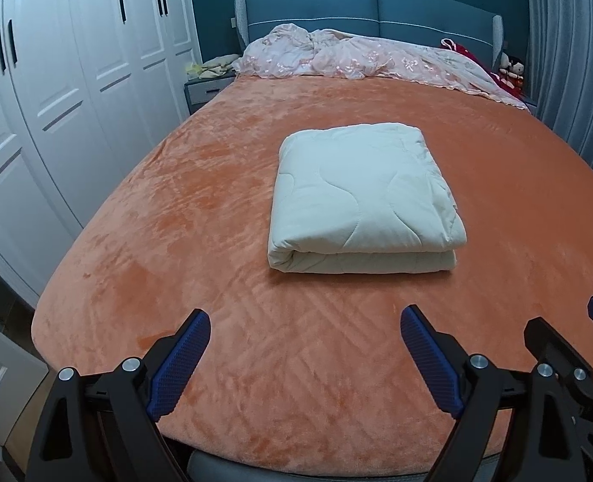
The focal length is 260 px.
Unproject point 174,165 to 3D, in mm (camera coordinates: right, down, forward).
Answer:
(-307, -185, 586)

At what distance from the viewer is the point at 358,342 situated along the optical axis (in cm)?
27.5

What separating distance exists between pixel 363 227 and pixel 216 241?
230 millimetres

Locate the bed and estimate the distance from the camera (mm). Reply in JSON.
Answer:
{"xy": [219, 223], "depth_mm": 432}

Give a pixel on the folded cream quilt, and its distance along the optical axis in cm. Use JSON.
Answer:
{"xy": [364, 201], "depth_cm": 30.3}

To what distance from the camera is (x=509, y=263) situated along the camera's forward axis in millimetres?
317

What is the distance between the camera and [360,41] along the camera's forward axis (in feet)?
3.689

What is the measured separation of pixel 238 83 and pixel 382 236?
1.260m

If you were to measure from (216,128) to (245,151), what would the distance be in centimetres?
22.1

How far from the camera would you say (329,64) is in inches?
43.95

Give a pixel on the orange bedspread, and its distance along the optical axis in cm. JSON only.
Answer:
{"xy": [176, 214], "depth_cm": 45.5}

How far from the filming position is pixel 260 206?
454 mm

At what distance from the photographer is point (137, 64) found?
1050 mm

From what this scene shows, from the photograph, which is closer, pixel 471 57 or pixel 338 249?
pixel 338 249

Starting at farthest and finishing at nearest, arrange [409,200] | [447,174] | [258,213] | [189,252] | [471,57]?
[471,57]
[447,174]
[258,213]
[189,252]
[409,200]

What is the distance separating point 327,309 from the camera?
30.8cm

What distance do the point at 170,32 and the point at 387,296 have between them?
2023 mm

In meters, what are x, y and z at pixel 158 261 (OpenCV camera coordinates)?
(-0.219, 0.033, 0.376)

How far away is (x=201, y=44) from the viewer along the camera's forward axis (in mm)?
1563

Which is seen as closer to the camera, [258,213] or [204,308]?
[204,308]
